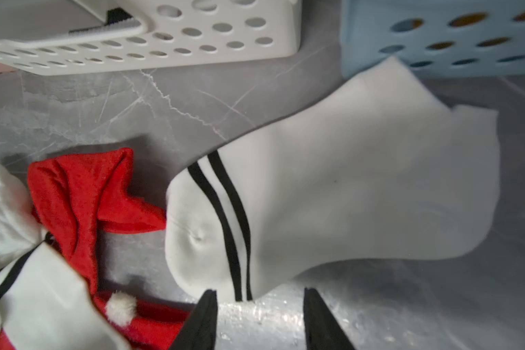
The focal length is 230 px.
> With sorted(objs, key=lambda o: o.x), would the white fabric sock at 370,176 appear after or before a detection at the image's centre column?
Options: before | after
after
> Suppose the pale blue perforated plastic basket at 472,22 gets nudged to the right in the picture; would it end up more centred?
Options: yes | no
no
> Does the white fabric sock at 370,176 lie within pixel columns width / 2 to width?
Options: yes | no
yes
